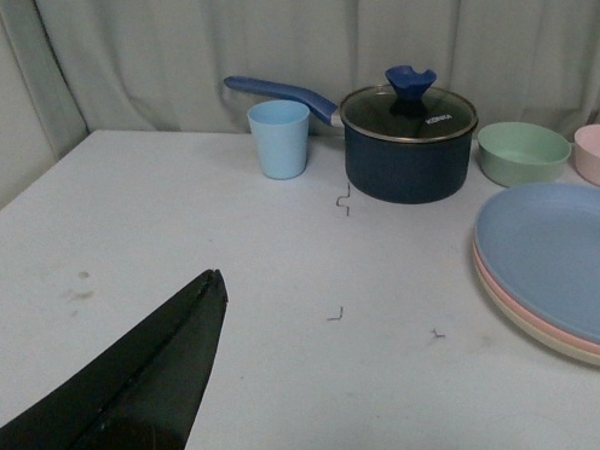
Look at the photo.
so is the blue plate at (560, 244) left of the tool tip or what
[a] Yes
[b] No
b
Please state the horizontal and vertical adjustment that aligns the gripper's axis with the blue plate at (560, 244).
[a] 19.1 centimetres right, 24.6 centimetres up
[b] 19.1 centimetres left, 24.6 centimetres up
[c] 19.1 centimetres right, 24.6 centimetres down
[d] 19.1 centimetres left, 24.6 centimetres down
c
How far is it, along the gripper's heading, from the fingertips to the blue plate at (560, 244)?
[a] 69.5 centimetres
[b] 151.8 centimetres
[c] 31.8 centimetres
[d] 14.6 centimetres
c
